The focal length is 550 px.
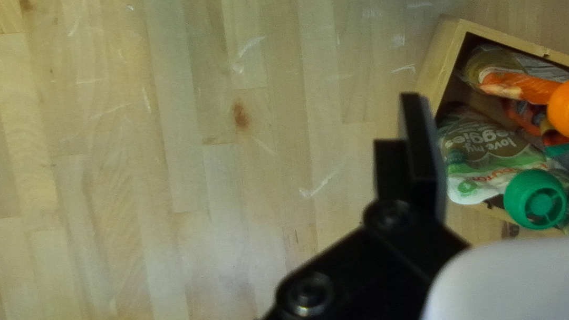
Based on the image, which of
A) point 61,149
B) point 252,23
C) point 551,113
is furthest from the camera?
point 61,149

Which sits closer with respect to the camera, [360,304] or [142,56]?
[360,304]

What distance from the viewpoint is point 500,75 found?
1.070 feet

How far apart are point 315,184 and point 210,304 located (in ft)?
0.45

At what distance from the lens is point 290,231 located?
475 millimetres

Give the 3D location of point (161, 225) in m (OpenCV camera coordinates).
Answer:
(-0.098, 0.052, 0.472)

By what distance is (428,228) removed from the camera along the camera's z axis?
10.9 cm

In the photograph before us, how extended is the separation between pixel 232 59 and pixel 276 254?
6.62 inches

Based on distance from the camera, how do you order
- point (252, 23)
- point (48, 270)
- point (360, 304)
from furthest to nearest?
point (48, 270)
point (252, 23)
point (360, 304)

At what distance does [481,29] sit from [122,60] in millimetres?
266

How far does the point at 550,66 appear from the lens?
1.135 feet

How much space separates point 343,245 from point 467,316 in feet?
0.13

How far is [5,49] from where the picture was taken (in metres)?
0.43

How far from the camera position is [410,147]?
0.13 m

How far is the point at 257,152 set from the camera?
0.45m

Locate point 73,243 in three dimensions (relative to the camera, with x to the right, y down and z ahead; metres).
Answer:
(-0.165, 0.065, 0.476)

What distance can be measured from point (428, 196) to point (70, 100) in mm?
376

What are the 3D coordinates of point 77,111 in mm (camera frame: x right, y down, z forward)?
(-155, -38, 442)

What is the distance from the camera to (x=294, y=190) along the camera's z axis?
1.521ft

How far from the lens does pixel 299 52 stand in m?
0.43

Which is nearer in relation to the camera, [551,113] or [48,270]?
[551,113]

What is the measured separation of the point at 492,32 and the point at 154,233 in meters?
0.31
